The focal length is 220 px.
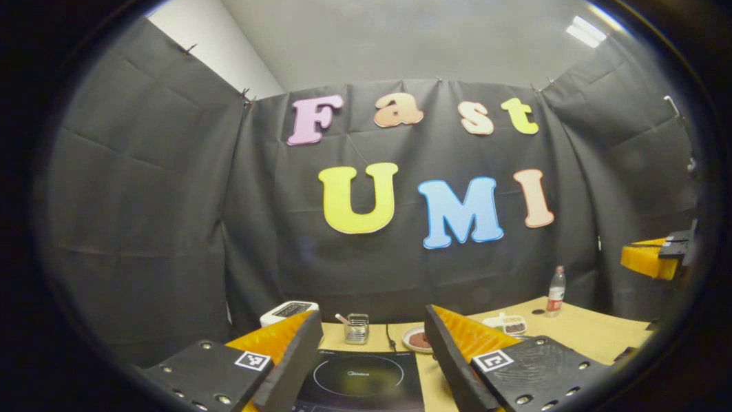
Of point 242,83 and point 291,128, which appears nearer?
point 291,128

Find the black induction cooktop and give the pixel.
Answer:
(361, 387)

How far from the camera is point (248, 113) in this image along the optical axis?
115.6 cm

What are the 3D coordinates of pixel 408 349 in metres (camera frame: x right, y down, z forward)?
(0.132, 0.540, 0.572)

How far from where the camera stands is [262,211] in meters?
0.970

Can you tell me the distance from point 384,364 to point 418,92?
4.660 feet

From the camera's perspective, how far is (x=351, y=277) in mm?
893

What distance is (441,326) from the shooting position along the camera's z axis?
0.364 ft

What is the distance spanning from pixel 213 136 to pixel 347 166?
2.573ft

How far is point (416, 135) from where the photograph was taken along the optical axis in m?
1.020

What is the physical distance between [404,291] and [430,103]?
1.109 meters

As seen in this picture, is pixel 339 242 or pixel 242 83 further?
pixel 242 83

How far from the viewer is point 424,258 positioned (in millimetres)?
883

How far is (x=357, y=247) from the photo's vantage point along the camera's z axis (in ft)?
3.004

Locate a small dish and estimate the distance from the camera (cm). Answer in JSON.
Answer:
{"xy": [509, 324], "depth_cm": 56.7}

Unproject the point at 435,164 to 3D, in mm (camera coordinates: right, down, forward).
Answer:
(323, -220, 970)

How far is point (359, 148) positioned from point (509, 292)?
1.065 m

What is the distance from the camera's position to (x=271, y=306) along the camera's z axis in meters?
0.880

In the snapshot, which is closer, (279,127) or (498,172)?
(498,172)
